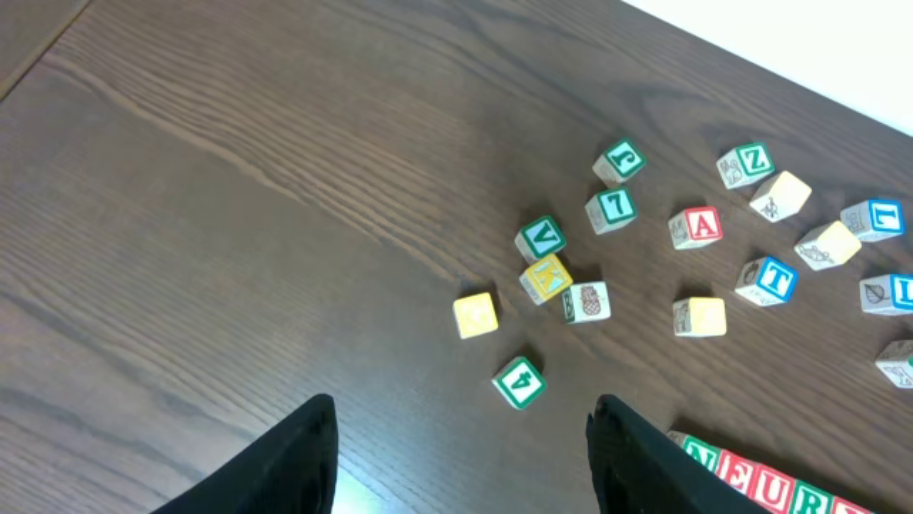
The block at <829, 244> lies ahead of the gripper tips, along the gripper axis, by 29.5 centimeters.
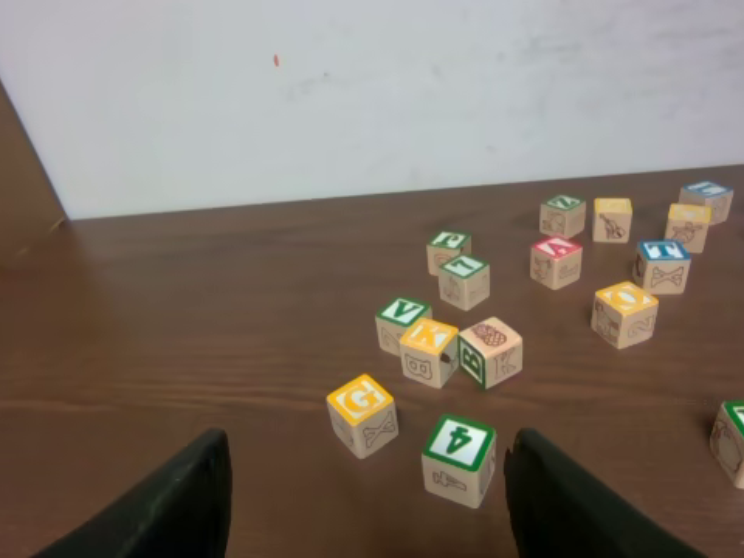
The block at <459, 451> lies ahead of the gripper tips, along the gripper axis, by 11.8 centimeters.
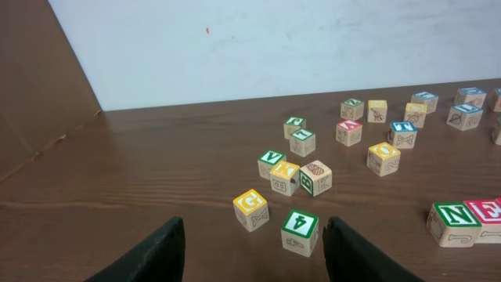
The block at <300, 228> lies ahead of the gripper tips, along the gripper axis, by 11.8 centimeters.
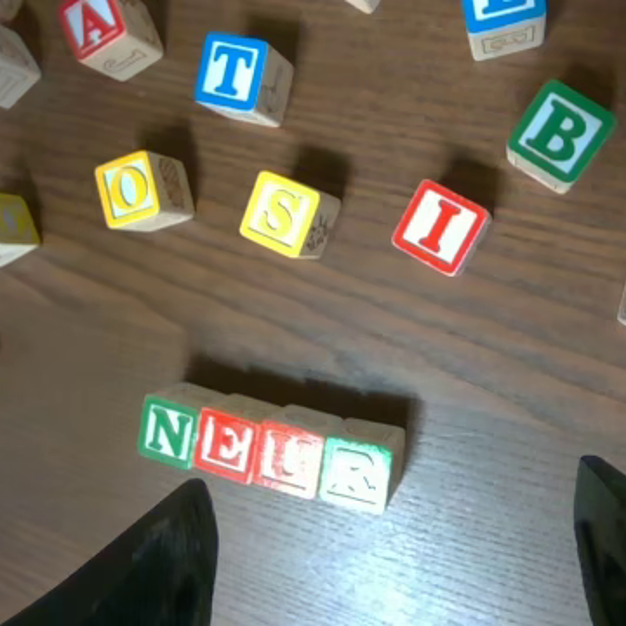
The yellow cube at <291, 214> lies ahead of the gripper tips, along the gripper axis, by 16.3 centimeters.
